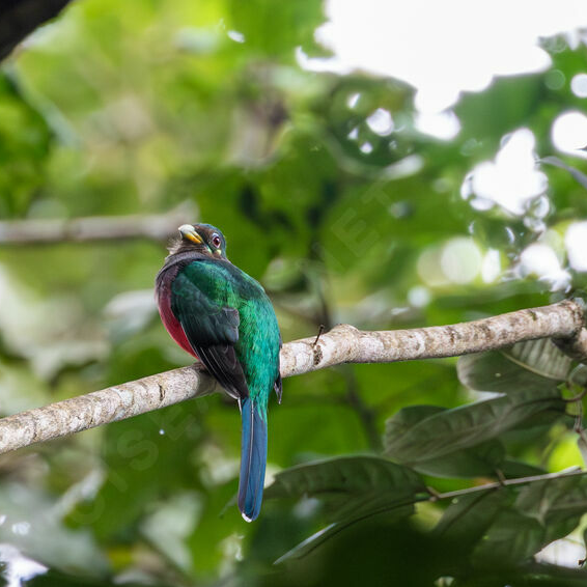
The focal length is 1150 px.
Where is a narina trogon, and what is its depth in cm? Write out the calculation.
Location: (224, 339)
Edge pixels: (190, 224), (258, 515)
Size in the image = √((258 − 190)² + (515 − 224)²) = 299 px
Actual size ≈ 29.3 cm
Distance from the camera = focal length × actual size ÷ size in the image = 1150 × 29.3 ÷ 299 = 112.7 cm
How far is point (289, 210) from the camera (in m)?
1.554
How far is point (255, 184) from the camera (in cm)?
155.1
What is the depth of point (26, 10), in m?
0.713
